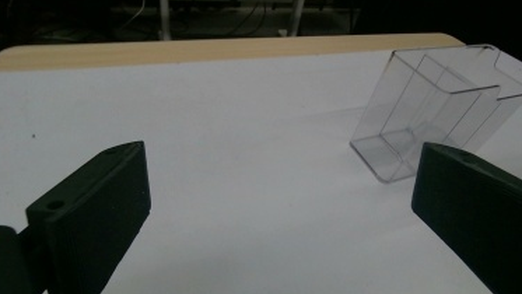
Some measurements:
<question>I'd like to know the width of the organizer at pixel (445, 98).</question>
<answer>16.7 cm</answer>
